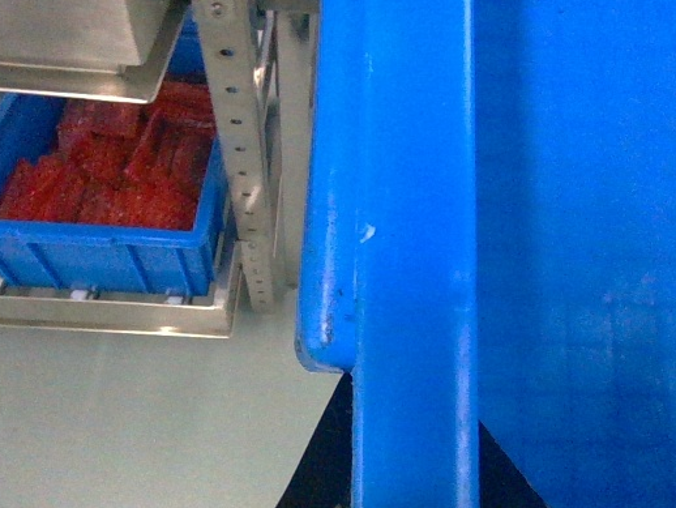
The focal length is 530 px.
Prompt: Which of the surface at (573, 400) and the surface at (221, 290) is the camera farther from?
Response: surface at (221, 290)

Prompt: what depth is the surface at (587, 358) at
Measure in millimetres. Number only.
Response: 224

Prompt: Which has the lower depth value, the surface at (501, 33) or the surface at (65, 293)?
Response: surface at (501, 33)

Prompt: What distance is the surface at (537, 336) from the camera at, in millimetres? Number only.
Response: 227

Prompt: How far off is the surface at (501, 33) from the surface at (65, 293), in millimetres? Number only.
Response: 809

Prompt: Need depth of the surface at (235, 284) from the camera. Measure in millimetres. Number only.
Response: 902

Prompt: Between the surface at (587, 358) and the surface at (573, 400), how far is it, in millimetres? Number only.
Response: 19

